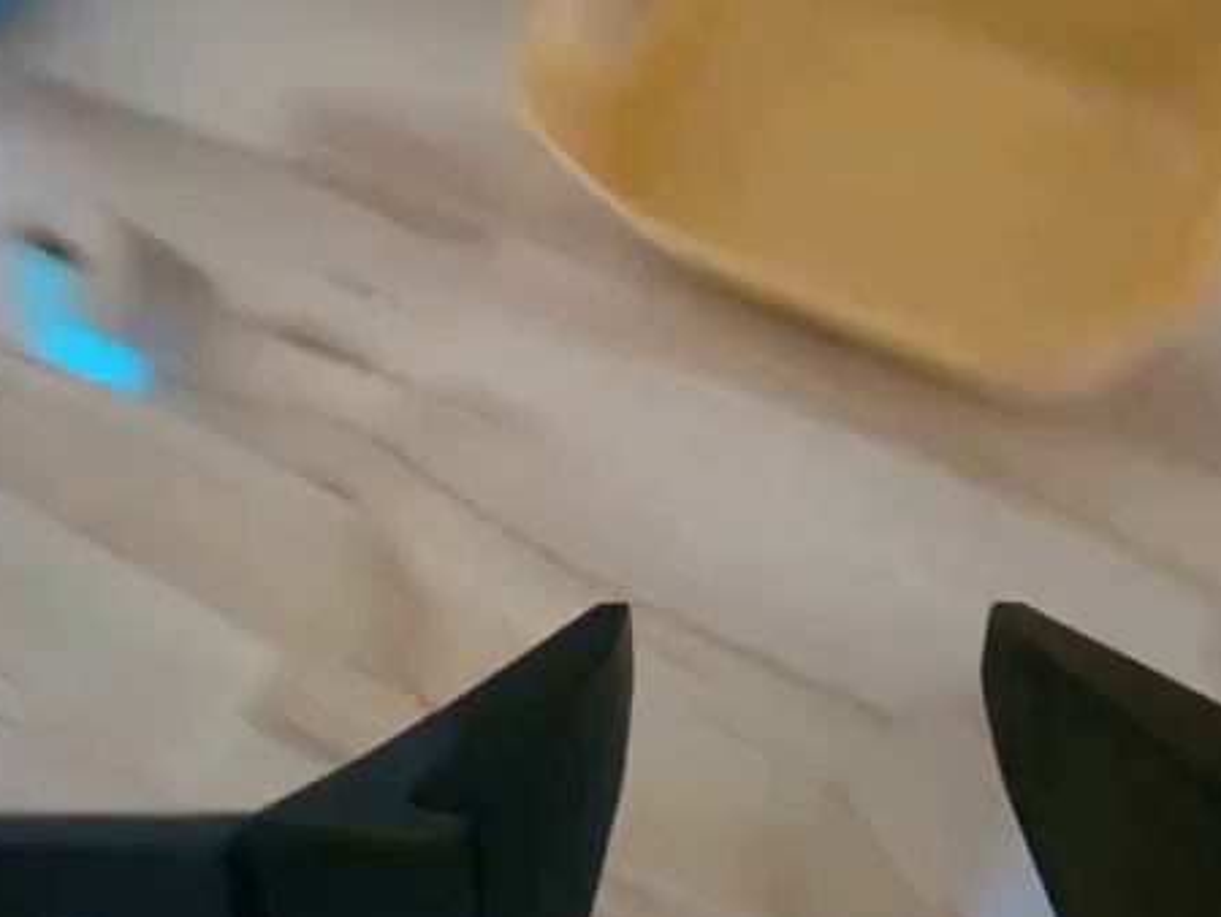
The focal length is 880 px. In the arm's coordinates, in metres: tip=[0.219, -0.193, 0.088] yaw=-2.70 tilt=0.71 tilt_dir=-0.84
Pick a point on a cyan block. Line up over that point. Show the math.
Cyan block: at (85, 324)
Spot straight below the gripper: (878, 707)
Offset right in the picture ≈ -0.223 m
Offset up in the picture ≈ 0.109 m
Picture right, in the arm's axes = (cos(yaw), sin(yaw)) = (cos(-2.70), sin(-2.70)) = (-0.904, -0.427)
Picture up, in the arm's axes = (-sin(yaw), cos(yaw)) = (0.427, -0.904)
Move = offset right × picture right + offset up × picture up = -0.223 × (-0.904, -0.427) + 0.109 × (0.427, -0.904) = (0.248, -0.003) m
Goal = tip + move = (0.219, -0.193) + (0.248, -0.003) = (0.467, -0.196) m
Length of the move = √(0.248² + (-0.003)²) = 0.248 m
Lined up to begin with (within 0.02 m)? 0.248 ≥ 0.02, so no
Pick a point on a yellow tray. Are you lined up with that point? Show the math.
Yellow tray: at (940, 164)
Spot straight below the gripper: (878, 707)
Offset right in the picture ≈ 0.023 m
Offset up in the picture ≈ 0.134 m
Picture right, in the arm's axes = (cos(yaw), sin(yaw)) = (cos(-2.70), sin(-2.70)) = (-0.904, -0.427)
Picture up, in the arm's axes = (-sin(yaw), cos(yaw)) = (0.427, -0.904)
Move = offset right × picture right + offset up × picture up = 0.023 × (-0.904, -0.427) + 0.134 × (0.427, -0.904) = (0.036, -0.131) m
Goal = tip + move = (0.219, -0.193) + (0.036, -0.131) = (0.255, -0.324) m
Length of the move = √(0.036² + (-0.131)²) = 0.136 m
Lined up (within 0.02 m)? 0.136 ≥ 0.02, so no
